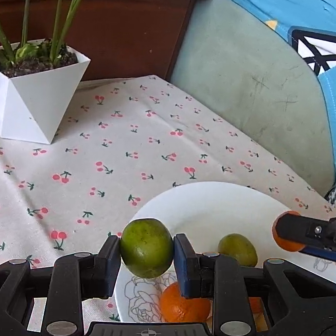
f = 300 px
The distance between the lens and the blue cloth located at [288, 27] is 13.3 inches.
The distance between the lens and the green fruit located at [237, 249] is 8.3 inches.
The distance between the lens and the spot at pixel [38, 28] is 11.0 inches.
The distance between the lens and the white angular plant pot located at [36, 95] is 9.2 inches.
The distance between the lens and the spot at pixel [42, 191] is 9.2 inches.
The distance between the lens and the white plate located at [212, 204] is 10.5 inches.
